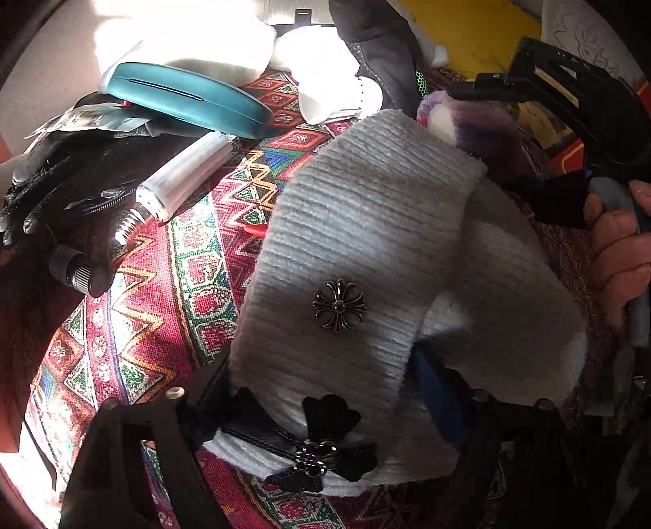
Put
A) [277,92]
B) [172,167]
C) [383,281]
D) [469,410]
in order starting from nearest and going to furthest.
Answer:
[469,410] → [383,281] → [172,167] → [277,92]

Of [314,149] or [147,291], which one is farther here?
[314,149]

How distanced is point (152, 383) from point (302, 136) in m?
0.199

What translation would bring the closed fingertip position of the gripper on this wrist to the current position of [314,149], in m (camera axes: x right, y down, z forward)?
(-0.007, -0.129, 0.042)

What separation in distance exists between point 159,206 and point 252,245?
0.065 metres

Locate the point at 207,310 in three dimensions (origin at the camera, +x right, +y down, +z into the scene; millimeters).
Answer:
(-61, 18, 120)

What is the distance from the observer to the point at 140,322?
0.364 ft

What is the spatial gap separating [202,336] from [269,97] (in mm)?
227

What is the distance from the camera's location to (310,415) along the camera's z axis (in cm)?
7.6

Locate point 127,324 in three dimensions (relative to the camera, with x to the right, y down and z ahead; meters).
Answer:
(-0.112, 0.028, 0.109)

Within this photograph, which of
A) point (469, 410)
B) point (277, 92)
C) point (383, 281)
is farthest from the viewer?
point (277, 92)

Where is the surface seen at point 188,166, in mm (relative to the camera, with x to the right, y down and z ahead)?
(-88, -70, 135)

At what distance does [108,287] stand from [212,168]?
10.7 cm

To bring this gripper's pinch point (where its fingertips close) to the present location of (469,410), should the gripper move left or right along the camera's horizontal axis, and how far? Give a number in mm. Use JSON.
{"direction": "right", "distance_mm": 41}

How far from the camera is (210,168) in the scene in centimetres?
14.9

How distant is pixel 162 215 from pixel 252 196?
0.060 m

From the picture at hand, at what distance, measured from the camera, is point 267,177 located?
157 millimetres

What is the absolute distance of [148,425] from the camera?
0.139 feet

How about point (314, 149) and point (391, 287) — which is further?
point (314, 149)

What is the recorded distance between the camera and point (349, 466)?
72 millimetres

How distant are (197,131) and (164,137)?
3.4cm

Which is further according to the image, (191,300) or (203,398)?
(191,300)

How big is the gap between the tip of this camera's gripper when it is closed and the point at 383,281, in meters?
0.056

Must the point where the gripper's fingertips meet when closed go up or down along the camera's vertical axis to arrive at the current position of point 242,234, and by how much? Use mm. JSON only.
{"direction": "up", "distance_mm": 58}

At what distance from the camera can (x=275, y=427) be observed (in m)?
0.076

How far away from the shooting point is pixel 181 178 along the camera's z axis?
5.18 inches

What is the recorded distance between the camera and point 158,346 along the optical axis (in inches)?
4.26
